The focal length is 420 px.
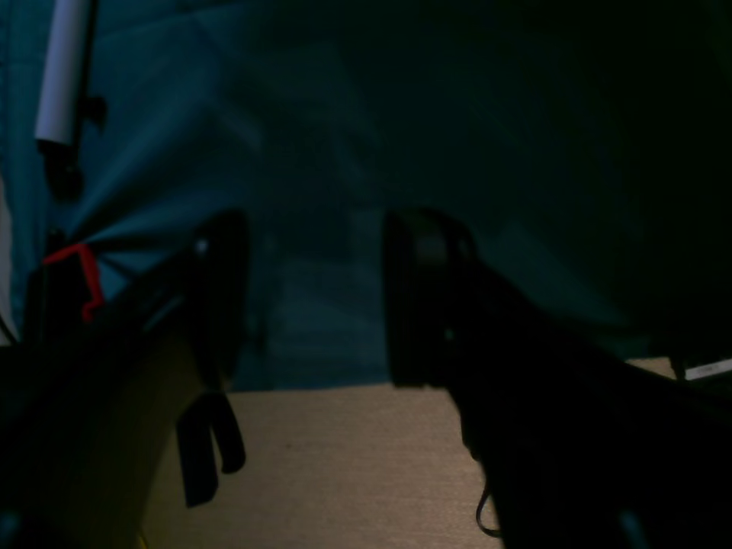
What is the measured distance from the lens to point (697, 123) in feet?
0.607

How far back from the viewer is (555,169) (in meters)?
0.192

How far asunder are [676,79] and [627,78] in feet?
0.061

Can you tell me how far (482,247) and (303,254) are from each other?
0.085 metres

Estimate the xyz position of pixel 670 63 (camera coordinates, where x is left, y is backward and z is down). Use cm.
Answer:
(-12.9, -18.8, -9.0)

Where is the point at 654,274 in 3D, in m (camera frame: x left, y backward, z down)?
(-0.120, -0.184, 0.000)

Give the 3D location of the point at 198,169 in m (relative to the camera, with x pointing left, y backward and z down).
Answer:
(0.090, -0.216, -0.056)

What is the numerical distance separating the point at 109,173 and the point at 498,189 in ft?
0.679

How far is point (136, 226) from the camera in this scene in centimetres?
21.8

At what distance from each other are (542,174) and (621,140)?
34 millimetres

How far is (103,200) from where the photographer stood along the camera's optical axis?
8.67 inches

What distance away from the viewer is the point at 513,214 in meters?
0.194

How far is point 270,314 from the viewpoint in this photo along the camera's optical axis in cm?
20.8

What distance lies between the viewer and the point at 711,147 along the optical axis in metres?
0.184

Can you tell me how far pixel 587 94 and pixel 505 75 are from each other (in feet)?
0.119

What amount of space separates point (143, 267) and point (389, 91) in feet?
0.519

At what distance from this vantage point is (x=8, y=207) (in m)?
0.232

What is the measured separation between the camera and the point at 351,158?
0.676ft
